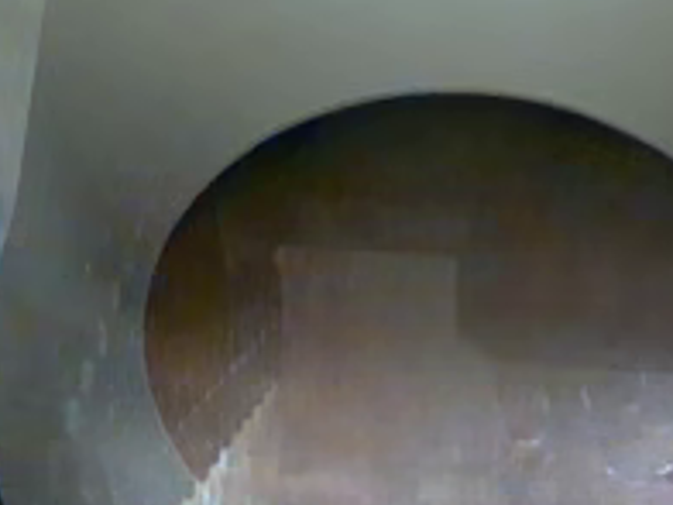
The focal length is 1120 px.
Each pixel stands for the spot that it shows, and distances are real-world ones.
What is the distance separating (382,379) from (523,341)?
0.011 m

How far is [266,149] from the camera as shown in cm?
7.3

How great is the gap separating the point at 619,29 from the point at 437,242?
19 millimetres

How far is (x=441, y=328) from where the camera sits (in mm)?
79

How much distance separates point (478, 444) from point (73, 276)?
0.032 metres

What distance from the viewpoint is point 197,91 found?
7.1 centimetres

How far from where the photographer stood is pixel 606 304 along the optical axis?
76 mm

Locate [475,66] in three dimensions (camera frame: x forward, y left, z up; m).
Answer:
(0.067, -0.009, 0.011)

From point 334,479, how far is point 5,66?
0.128ft

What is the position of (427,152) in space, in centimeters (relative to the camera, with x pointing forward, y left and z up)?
(7.1, -0.6, 0.6)

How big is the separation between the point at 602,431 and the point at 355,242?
0.94 inches

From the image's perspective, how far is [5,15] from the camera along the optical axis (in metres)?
0.070

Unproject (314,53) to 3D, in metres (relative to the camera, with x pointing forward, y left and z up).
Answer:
(0.068, 0.001, 0.012)

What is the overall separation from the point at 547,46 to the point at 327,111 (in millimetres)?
14

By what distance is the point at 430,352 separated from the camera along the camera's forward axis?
0.081 metres

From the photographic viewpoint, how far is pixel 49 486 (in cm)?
9.3

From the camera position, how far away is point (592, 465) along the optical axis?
0.277 ft

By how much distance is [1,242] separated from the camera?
0.080 meters
